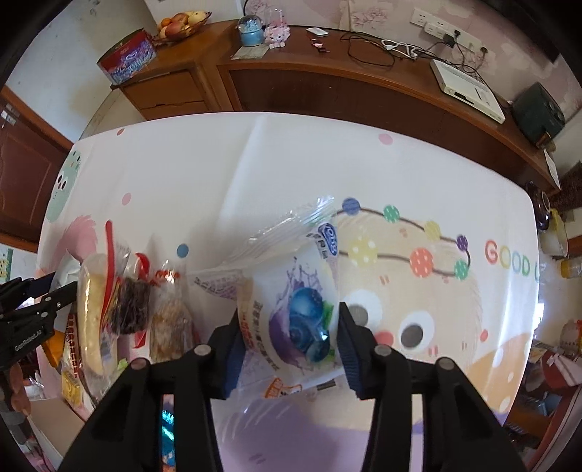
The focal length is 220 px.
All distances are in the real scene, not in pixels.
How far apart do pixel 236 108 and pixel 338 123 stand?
3.082 feet

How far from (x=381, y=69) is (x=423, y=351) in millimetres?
852

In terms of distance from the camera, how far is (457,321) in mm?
125

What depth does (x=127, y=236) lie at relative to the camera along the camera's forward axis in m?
0.154

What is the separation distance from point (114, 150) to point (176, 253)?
0.560 ft

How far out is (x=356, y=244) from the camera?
140mm

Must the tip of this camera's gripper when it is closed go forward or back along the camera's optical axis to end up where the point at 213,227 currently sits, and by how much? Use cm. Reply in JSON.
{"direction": "forward", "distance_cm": 2.0}

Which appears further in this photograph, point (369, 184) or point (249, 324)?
point (369, 184)

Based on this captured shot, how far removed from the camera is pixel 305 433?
118 millimetres

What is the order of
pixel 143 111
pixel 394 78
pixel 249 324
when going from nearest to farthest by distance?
pixel 249 324 → pixel 394 78 → pixel 143 111

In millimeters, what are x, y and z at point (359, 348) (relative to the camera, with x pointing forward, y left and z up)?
(77, -26, -38)

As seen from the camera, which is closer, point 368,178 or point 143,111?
point 368,178

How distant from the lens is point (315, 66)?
21.98 inches

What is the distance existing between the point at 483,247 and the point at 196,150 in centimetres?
25.4

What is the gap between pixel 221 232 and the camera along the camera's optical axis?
0.148 m

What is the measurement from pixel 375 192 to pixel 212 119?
0.506 feet

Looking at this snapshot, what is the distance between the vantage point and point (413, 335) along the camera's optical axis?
12.7cm

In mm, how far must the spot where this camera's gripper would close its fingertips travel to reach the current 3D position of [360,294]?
43

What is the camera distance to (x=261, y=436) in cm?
11.9

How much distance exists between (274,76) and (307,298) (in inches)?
34.65

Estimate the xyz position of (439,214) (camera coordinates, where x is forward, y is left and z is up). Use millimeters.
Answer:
(140, -111, 27)

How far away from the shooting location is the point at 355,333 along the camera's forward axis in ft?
0.282

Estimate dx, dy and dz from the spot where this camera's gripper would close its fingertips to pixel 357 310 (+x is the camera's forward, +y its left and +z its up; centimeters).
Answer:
(0.3, -4.0, -0.2)

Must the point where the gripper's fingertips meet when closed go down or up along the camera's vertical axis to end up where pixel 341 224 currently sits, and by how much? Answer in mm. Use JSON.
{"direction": "up", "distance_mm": 53}

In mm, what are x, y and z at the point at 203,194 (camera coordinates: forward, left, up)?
(154, 66, 42)

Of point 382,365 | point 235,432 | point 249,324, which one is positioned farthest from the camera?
point 235,432

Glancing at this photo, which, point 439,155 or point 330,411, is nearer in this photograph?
point 330,411
